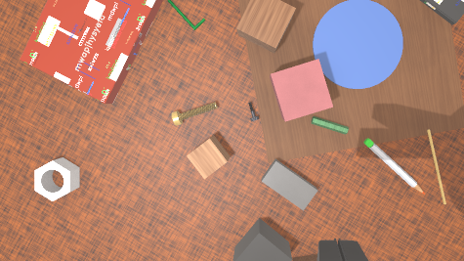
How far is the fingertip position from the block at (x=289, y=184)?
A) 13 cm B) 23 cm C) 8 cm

B

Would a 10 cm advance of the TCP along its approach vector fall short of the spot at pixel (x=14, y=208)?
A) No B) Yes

B

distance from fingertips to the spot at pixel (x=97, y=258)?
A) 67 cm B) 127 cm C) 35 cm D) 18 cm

C

